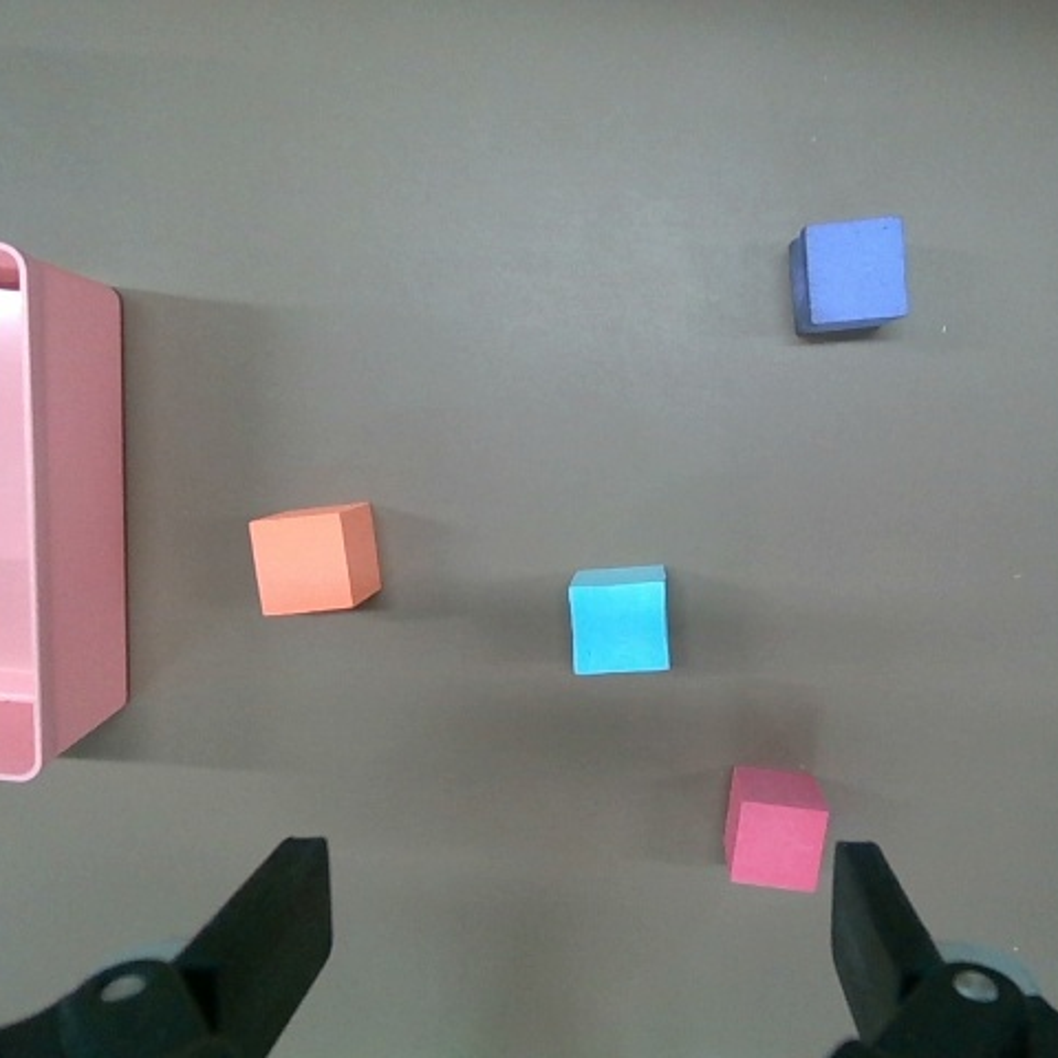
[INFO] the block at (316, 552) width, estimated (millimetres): 76
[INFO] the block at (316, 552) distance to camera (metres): 0.544
